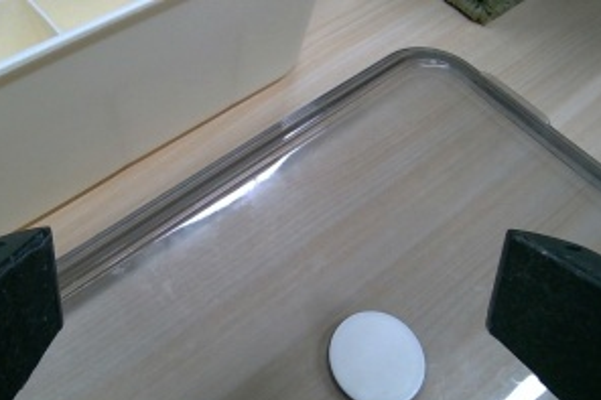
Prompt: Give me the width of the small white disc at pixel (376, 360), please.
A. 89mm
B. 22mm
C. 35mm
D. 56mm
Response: C

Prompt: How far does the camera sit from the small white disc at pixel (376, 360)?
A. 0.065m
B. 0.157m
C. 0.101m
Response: B

